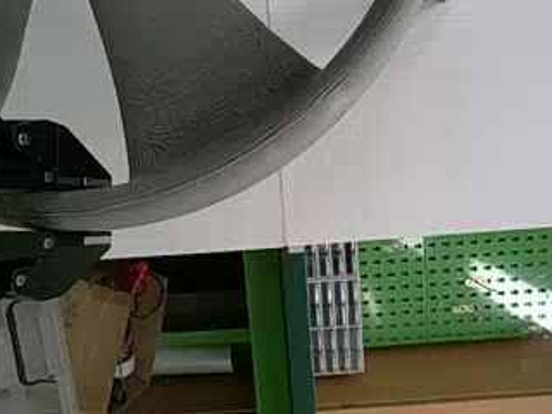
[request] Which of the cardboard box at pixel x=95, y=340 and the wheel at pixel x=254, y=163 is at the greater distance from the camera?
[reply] Comparing the wheel at pixel x=254, y=163 and the cardboard box at pixel x=95, y=340, the more distant object is the cardboard box.
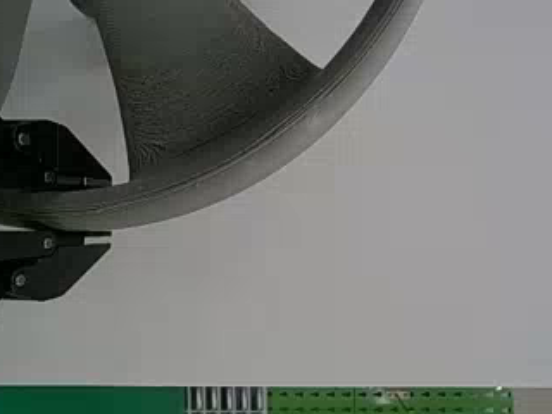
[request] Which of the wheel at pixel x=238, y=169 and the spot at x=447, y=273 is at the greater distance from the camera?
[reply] Comparing the spot at x=447, y=273 and the wheel at pixel x=238, y=169, the more distant object is the spot at x=447, y=273.
